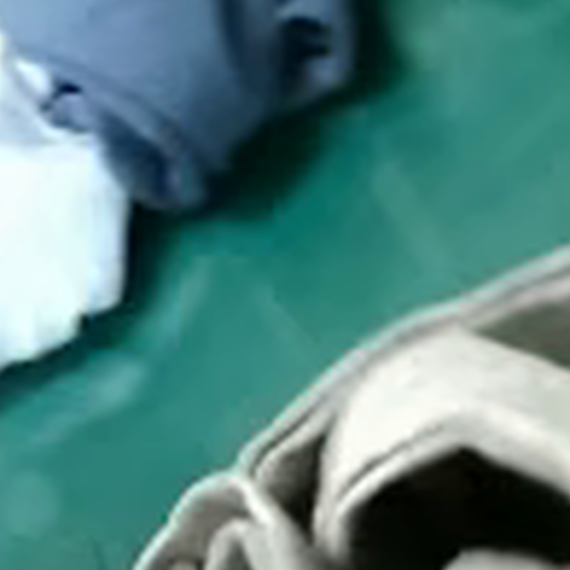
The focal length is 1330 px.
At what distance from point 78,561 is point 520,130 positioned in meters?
0.227

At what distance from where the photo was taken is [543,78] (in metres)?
0.484

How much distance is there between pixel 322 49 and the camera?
0.509 metres

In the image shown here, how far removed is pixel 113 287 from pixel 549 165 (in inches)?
6.91

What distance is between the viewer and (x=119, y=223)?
53.6 centimetres

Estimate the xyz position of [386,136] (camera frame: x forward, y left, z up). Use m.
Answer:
(0.510, -0.037, 0.054)

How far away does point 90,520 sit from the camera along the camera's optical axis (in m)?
0.514

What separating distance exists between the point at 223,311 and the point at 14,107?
0.120 m

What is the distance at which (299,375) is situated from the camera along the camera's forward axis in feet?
1.603

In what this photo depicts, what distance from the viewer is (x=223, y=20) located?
0.488 metres

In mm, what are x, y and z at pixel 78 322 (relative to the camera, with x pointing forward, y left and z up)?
(545, 84, -15)

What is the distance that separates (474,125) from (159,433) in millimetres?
161

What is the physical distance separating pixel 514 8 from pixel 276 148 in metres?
0.101

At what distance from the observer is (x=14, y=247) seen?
53.3 centimetres

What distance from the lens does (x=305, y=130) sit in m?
0.533

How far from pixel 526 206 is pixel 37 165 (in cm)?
19.0

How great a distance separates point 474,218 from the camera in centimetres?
47.6

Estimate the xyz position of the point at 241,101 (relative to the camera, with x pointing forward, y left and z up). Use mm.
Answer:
(495, 16, 66)
